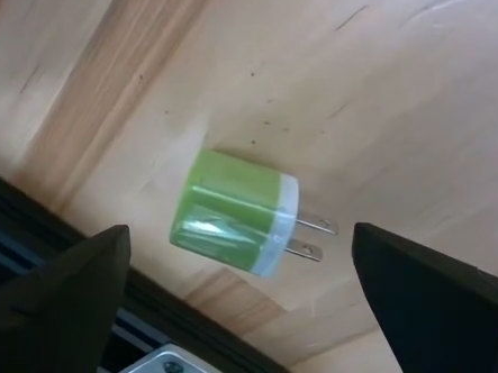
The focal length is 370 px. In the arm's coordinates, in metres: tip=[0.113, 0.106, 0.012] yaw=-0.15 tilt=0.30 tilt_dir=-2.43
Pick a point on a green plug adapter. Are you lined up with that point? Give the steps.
Green plug adapter: pixel (236, 214)
Going straight down, the gripper lands at: (242, 237)
Error right in the picture ≈ -0.001 m
Error up in the picture ≈ 0.009 m
Picture right, in the arm's axes = (cos(yaw), sin(yaw)) = (cos(-0.15), sin(-0.15)) = (0.989, -0.149)
Picture up, in the arm's axes = (-sin(yaw), cos(yaw)) = (0.149, 0.989)
Move = error right × picture right + error up × picture up = -0.001 × (0.989, -0.149) + 0.009 × (0.149, 0.989) = (0.000, 0.009) m
Goal = tip + move = (0.113, 0.106) + (0.000, 0.009) = (0.113, 0.115) m
Distance to move = √(0.000² + 0.009²) = 0.009 m
Lined up (within 0.02 m)? 0.009 < 0.02, so yes
